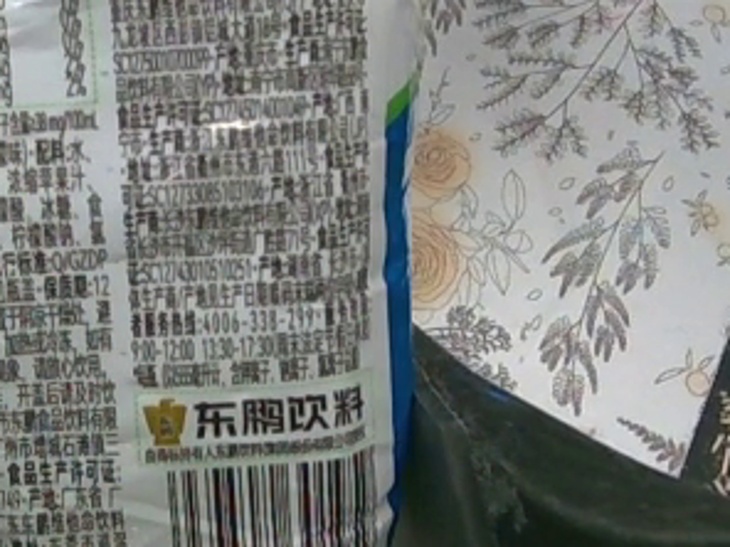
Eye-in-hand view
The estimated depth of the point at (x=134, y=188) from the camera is 87 mm.
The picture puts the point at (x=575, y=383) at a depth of 338 mm.
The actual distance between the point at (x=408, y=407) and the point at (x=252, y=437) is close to 18 mm.
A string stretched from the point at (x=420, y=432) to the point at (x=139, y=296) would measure 33 mm.
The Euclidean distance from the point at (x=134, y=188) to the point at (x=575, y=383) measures 270 mm.
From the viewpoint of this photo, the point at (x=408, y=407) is 103 mm away.
